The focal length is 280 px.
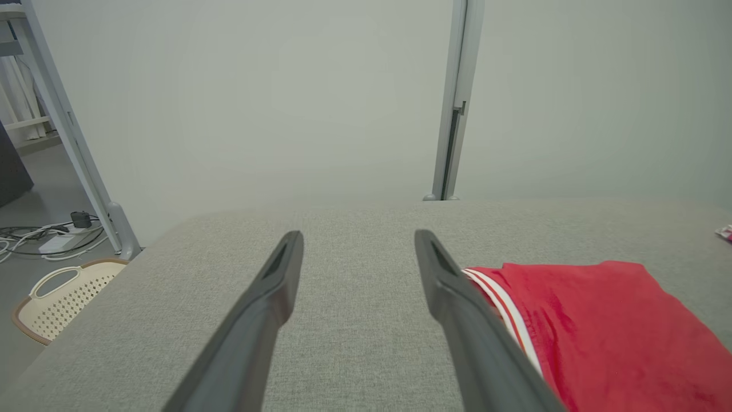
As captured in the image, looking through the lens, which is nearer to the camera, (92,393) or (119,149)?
(92,393)

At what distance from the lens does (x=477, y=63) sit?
670mm

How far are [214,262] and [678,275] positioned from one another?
57.3 cm

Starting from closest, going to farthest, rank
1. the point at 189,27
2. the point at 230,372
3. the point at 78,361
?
1. the point at 230,372
2. the point at 78,361
3. the point at 189,27

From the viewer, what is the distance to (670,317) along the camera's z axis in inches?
8.74

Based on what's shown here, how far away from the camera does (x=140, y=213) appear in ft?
2.77

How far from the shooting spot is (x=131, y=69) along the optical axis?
0.65 meters

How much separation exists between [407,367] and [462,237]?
21.1 cm

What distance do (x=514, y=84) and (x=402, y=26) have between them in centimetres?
31.3

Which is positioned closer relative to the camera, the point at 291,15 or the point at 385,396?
the point at 385,396

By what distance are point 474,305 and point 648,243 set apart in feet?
1.58

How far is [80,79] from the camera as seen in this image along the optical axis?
0.65 m

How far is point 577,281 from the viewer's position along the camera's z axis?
0.25 metres

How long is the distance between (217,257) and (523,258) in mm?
395

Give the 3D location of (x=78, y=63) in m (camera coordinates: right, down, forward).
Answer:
(-0.705, -0.374, 0.637)

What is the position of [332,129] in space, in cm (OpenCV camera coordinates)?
(-9.1, -23.5, 74.5)

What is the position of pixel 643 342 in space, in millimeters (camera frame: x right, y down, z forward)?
(218, 100, 209)

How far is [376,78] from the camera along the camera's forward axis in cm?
69.2

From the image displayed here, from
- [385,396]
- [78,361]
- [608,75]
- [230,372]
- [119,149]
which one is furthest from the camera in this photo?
[119,149]

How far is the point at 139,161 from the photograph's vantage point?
30.03 inches

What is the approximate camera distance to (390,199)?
0.83 metres

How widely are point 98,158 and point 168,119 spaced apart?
0.26 metres

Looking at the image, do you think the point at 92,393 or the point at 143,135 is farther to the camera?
the point at 143,135
